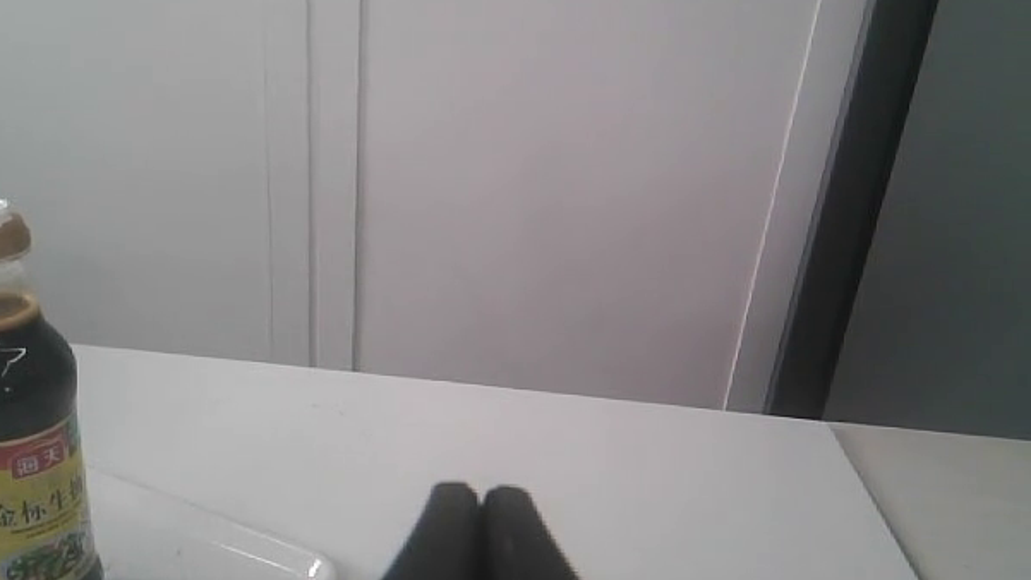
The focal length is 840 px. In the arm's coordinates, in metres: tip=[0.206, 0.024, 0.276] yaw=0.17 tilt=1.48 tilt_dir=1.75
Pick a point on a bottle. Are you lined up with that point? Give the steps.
Bottle: at (4, 368)
Where the gripper would land, going straight down: below the image
Offset right in the image ≈ -0.214 m
Offset up in the image ≈ 0.251 m
Image right, in the arm's axes = (cos(yaw), sin(yaw)) = (cos(0.17), sin(0.17)) = (0.986, 0.169)
Image up, in the arm's axes = (-sin(yaw), cos(yaw)) = (-0.169, 0.986)
Move = offset right × image right + offset up × image up = -0.214 × (0.986, 0.169) + 0.251 × (-0.169, 0.986) = (-0.253, 0.211) m
Target = tip + move = (0.206, 0.024) + (-0.253, 0.211) = (-0.047, 0.235) m
Distance to move = √((-0.253)² + 0.211²) = 0.329 m
Lined up (within 0.02 m)? 0.329 ≥ 0.02, so no
